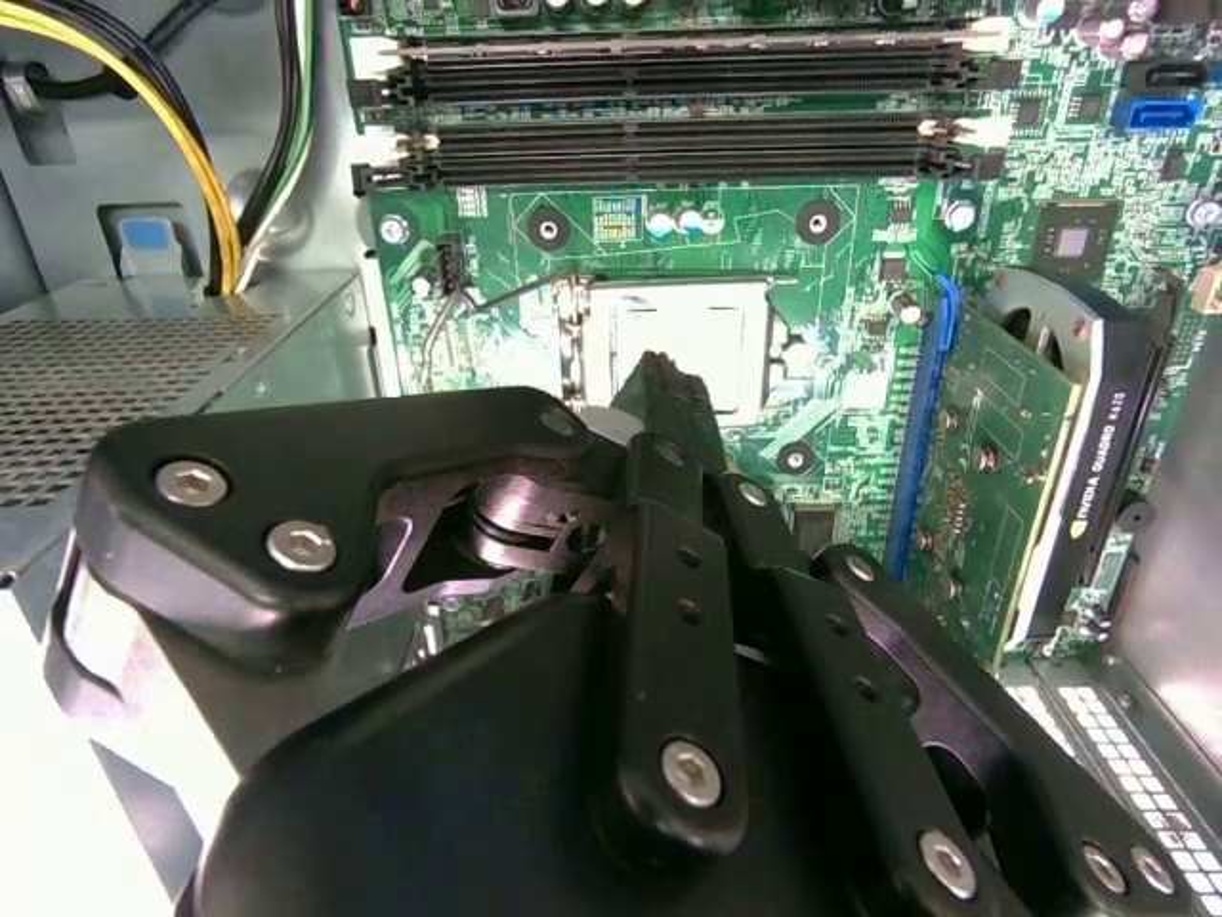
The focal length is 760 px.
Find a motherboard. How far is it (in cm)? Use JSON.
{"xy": [919, 228], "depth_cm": 21.1}
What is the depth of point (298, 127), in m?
0.194
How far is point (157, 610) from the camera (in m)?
0.068
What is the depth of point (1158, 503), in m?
0.250
